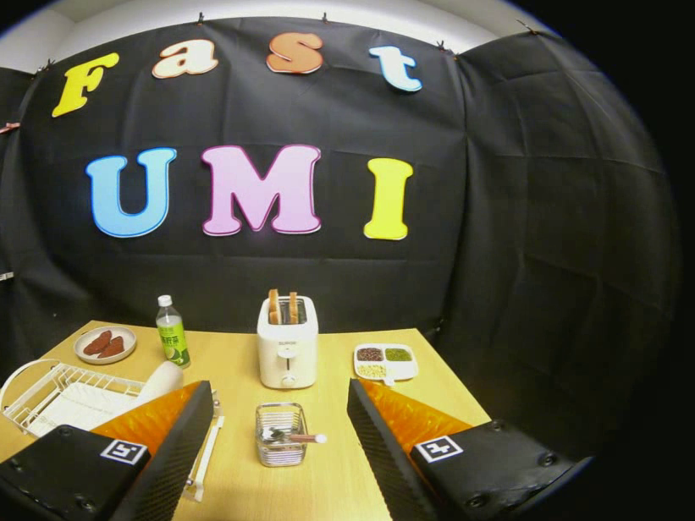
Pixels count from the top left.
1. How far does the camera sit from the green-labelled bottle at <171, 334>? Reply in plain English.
Looks like 19.1 inches.
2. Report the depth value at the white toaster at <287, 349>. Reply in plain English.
Looks like 18.8 inches.
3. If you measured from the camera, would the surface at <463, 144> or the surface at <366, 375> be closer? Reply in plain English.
The surface at <366, 375> is closer to the camera.
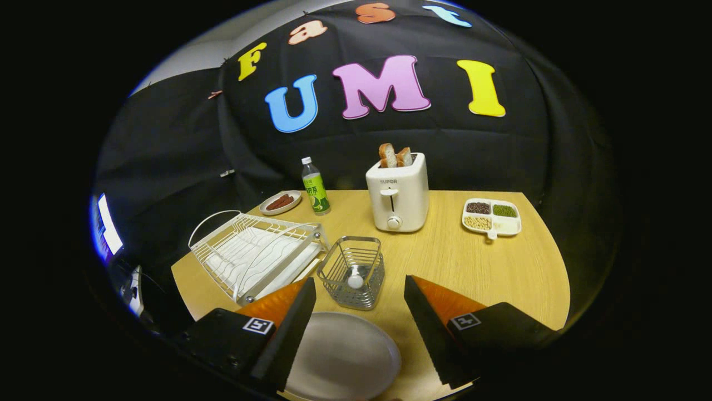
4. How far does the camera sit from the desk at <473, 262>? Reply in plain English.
Looks like 11.0 inches.
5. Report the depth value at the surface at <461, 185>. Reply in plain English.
Looks like 24.6 inches.
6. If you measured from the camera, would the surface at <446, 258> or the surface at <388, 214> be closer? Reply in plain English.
The surface at <446, 258> is closer to the camera.
